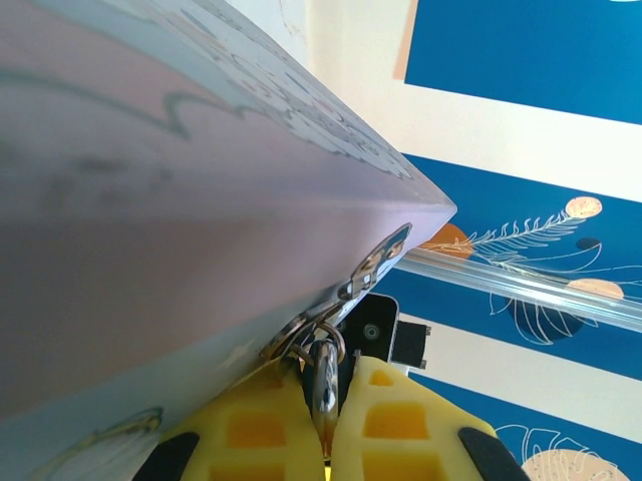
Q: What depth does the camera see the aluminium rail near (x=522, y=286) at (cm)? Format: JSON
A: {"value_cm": 80.0}
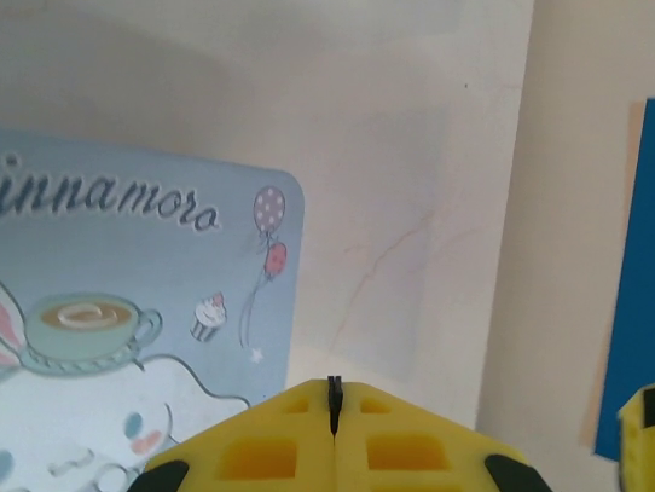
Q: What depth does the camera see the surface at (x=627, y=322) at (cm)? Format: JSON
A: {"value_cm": 54.2}
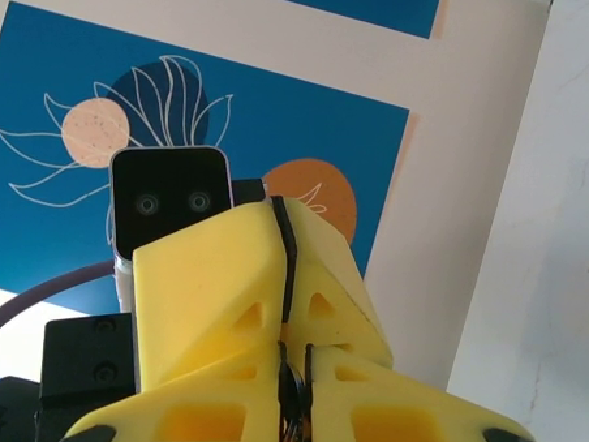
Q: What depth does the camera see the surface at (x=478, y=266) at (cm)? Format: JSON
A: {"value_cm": 75.1}
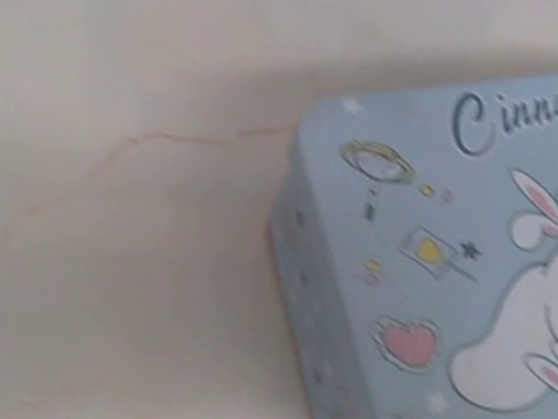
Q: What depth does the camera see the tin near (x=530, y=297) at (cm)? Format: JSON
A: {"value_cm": 18.6}
